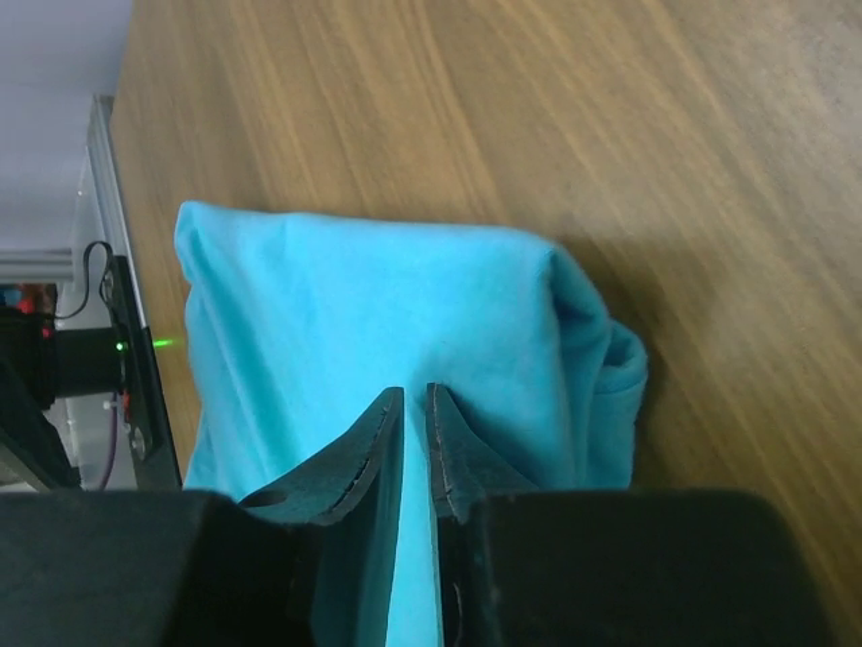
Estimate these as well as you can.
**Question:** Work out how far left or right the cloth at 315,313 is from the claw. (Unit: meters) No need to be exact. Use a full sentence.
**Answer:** The left-right offset of the cloth at 315,313 with respect to the end effector is 0.04 m to the left.

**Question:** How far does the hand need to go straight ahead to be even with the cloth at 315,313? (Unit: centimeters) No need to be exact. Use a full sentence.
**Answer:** Ignoring sideways offset, the cloth at 315,313 is ahead of the fingertips along the gripper's pointing direction by 5 cm.

